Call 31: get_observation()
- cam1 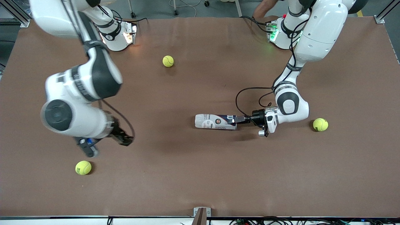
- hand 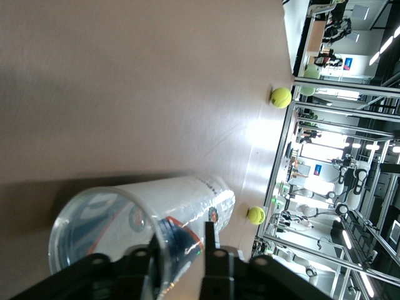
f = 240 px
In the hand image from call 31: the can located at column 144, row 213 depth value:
13.9cm
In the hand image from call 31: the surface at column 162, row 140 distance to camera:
24.9cm
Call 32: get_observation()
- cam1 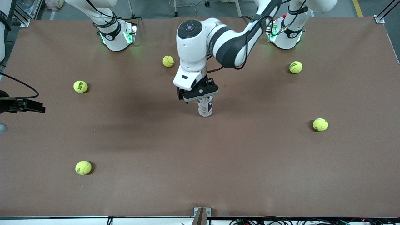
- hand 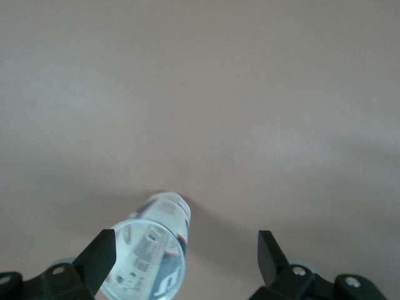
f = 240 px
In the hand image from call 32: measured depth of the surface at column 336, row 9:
42.4cm
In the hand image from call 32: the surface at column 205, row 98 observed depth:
41.6cm
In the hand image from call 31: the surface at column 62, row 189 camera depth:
15.1cm
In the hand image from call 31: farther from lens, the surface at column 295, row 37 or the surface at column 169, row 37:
the surface at column 295, row 37
